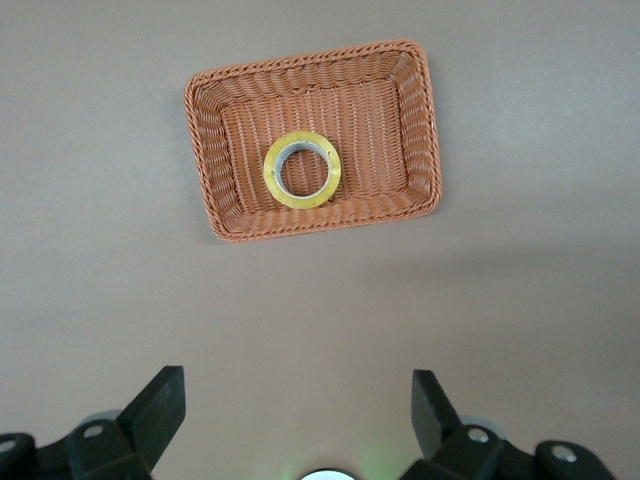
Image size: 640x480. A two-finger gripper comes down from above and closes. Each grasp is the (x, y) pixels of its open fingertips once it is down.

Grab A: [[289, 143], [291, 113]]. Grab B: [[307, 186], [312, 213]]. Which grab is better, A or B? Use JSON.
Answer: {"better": "B", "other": "finger_hits_object"}

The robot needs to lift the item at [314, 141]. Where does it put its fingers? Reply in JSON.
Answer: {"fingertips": [[304, 155], [307, 125]]}

